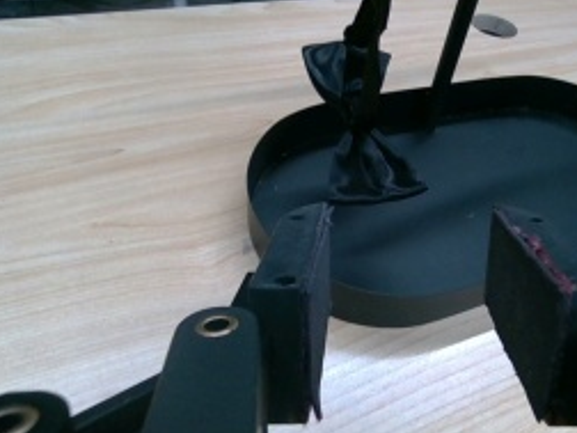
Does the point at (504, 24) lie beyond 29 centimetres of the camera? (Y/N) Y
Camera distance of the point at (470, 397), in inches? 8.7
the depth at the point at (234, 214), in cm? 29.4
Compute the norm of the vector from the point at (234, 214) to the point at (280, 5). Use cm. 26.6
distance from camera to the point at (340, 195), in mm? 228
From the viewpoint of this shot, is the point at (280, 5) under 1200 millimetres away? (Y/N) Y
